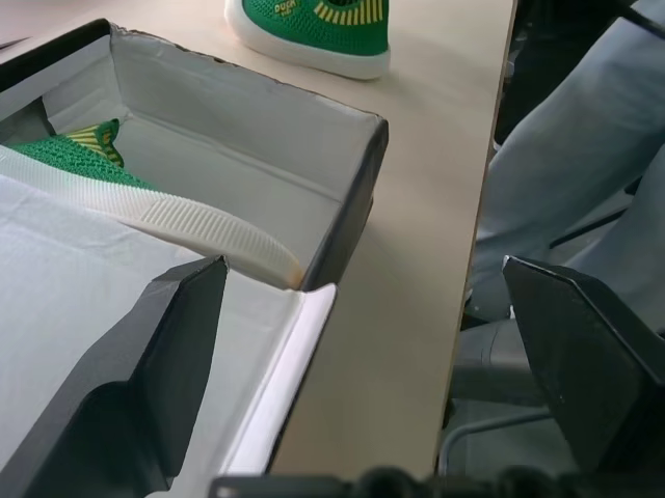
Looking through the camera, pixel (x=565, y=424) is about 7.7 cm away.
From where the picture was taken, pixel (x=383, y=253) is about 23.1 cm away.
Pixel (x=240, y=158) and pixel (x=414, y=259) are 11.6 cm apart.
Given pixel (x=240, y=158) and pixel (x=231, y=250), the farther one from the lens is pixel (x=240, y=158).
